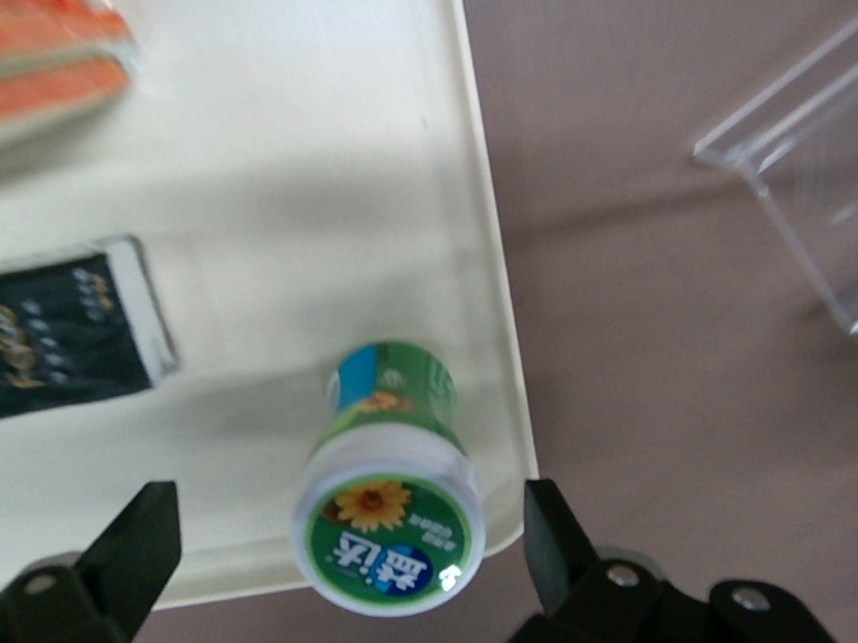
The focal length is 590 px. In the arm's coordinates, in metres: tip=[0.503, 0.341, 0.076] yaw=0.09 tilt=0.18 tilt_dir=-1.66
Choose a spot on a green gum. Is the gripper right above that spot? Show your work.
Green gum: at (389, 482)
Where the gripper would land: (357, 483)
Gap right in the image ≈ 0.008 m
Gap up in the image ≈ 0.000 m
Image right, in the arm's axes = (cos(yaw), sin(yaw)) = (cos(0.09), sin(0.09)) = (0.996, 0.090)
Image up, in the arm's axes = (-sin(yaw), cos(yaw)) = (-0.090, 0.996)
Move = gap right × image right + gap up × image up = 0.008 × (0.996, 0.090) + 0.000 × (-0.090, 0.996) = (0.008, 0.001) m
New position = tip + move = (0.503, 0.341) + (0.008, 0.001) = (0.511, 0.342) m
Length of the move = √(0.008² + 0.001²) = 0.008 m
Lined up (within 0.02 m)? 0.008 < 0.02, so yes
